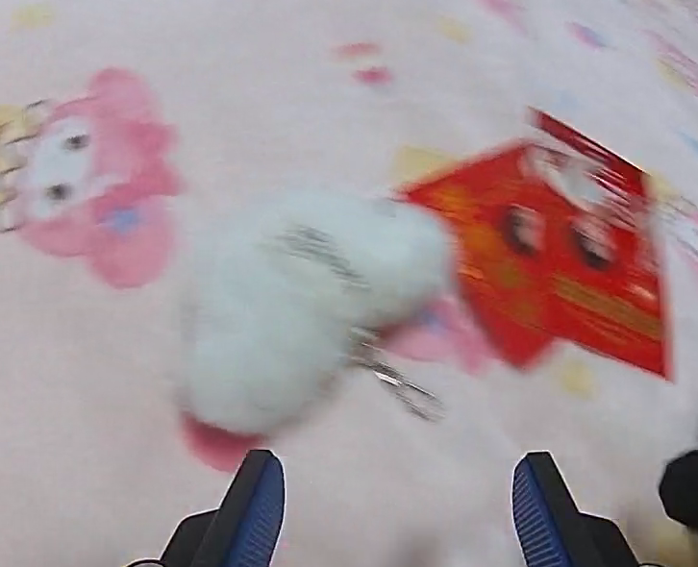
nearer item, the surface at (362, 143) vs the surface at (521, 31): the surface at (362, 143)
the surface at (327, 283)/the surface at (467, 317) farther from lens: the surface at (467, 317)
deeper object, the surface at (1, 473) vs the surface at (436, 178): the surface at (436, 178)
